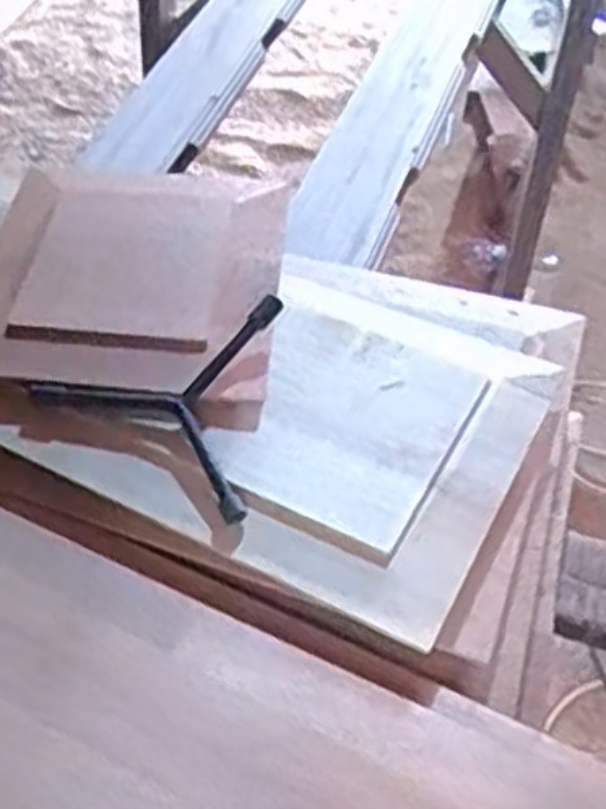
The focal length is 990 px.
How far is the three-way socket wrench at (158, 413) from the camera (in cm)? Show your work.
Edge pixels: (22, 386), (283, 304)
Physical size parallel to the image plane ≈ 16.7 cm
Size in the image = √((283 - 22)² + (386 - 304)²) = 274 px
Depth = focal length · physical size / size in the image = 990 · 16.7 / 274 = 60.3 cm
